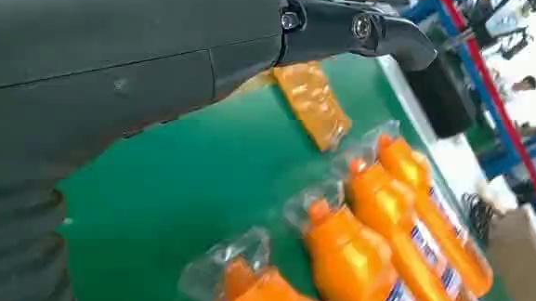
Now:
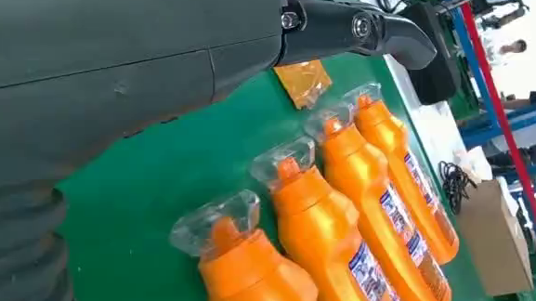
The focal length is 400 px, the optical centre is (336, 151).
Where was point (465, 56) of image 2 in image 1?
[476, 88]
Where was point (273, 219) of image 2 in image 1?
[307, 261]
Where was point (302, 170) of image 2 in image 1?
[332, 210]
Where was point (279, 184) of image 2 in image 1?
[311, 225]
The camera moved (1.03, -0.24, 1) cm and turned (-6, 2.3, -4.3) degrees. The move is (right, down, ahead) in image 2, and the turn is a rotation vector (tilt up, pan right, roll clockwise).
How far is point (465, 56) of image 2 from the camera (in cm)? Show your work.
Same point in image 1: (476, 88)
Lens distortion: small
With the camera's turn undone = (476, 88) rotated by (6, -2.3, 4.3) degrees = (467, 56)
Parallax in x = 467 - 465 = 2 px, too small to triangulate
Estimated depth ≈ 253.7 cm
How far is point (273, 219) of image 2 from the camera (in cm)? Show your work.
Same point in image 1: (307, 261)
Lens distortion: small
With the camera's turn undone = (307, 261) rotated by (6, -2.3, 4.3) degrees = (285, 214)
Parallax in x = 285 - 273 = 12 px
Pixels from centre = 285 - 336 = -51 px
Depth = (focal length × move right - pixels from centre × move ahead) / parallax = (400 × 1.03 - (-51) × 1) / 12 = (412 - (-51)) / 12 = 463 / 12 = 38.6 cm
